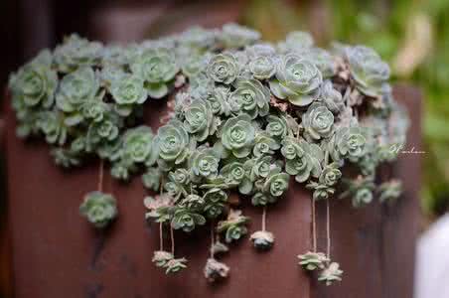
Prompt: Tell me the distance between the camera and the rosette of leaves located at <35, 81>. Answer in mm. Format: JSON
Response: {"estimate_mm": 557}

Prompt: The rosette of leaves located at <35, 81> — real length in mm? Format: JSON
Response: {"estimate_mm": 40}

